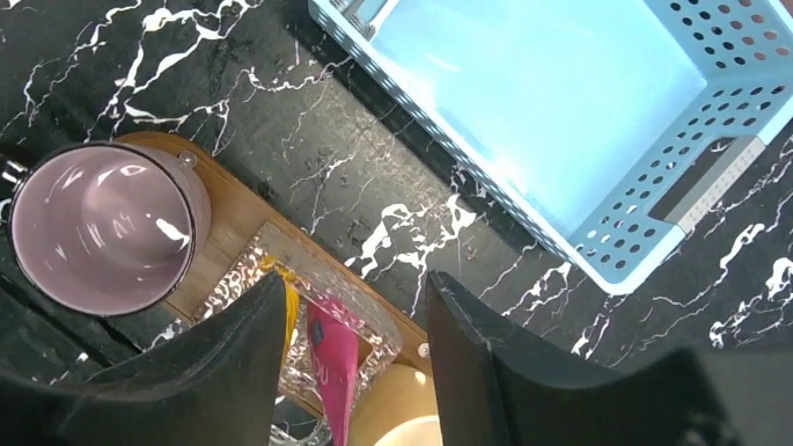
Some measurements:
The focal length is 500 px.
> Fingertips to the blue basket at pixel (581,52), what's the distance (cm)?
32.5 centimeters
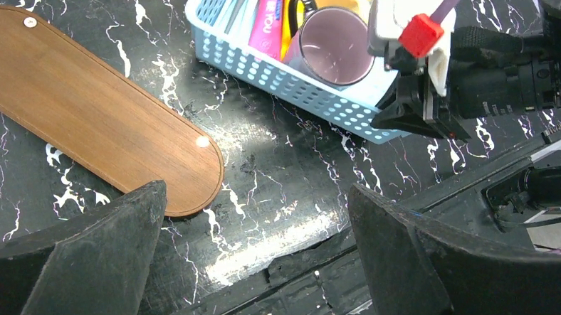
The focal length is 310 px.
> Fingertips to the light-blue basket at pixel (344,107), what's the distance (cm)?
22.5 centimeters
